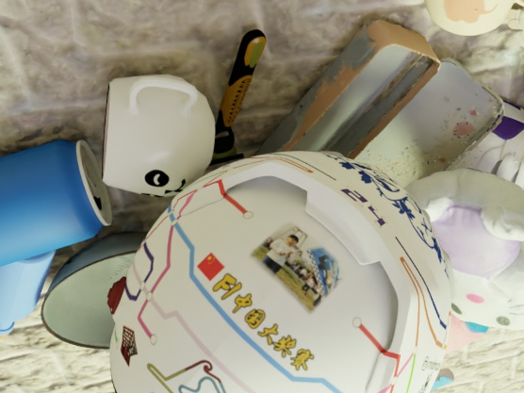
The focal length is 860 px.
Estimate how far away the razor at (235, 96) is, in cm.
68.3
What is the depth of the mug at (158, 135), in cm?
62.2
